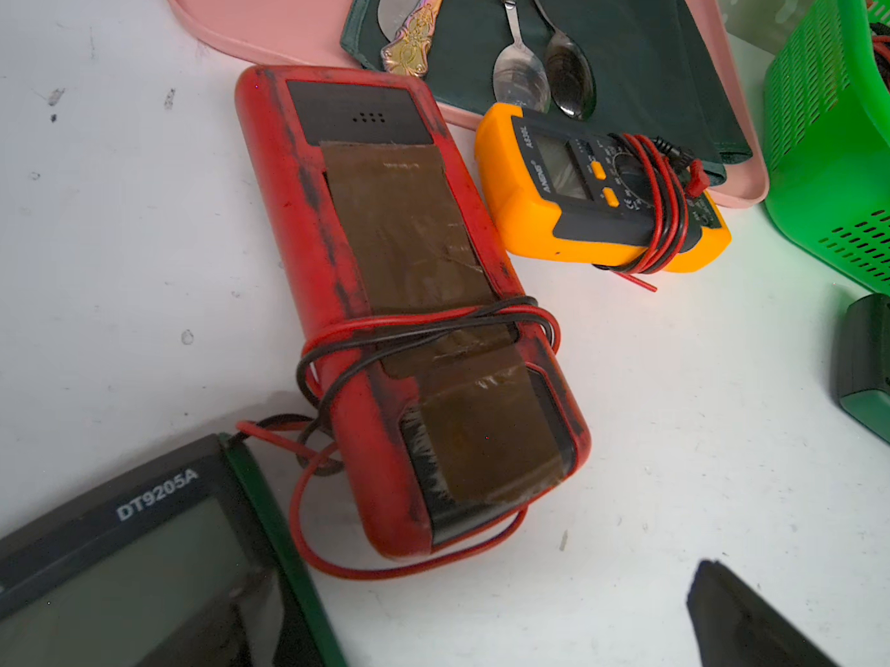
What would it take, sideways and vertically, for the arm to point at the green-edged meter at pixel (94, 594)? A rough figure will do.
10 cm left / 2 cm down
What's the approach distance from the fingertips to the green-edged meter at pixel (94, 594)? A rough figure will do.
1 cm
